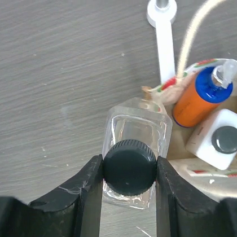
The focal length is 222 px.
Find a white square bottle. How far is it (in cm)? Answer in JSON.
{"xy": [220, 139], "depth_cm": 27.3}
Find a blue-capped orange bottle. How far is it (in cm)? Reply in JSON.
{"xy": [203, 97], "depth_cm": 31.9}
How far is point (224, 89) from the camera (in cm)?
31.3
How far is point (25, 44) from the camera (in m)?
0.499
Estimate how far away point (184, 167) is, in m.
0.376
